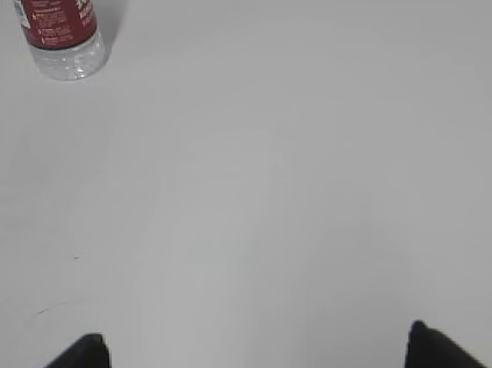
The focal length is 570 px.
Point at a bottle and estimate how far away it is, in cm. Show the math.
Pixel: (57, 20)
Edge pixels: (28, 40), (94, 18)
Size in pixels = sqrt((94 - 28)^2 + (40 - 18)^2) = 70 px
Actual size ≈ 5.8 cm
Distance = focal length * actual size / size in pixels = 570 * 5.8 / 70 = 47.2 cm
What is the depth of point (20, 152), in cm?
46.4
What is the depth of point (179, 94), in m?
0.505
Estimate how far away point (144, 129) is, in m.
0.479
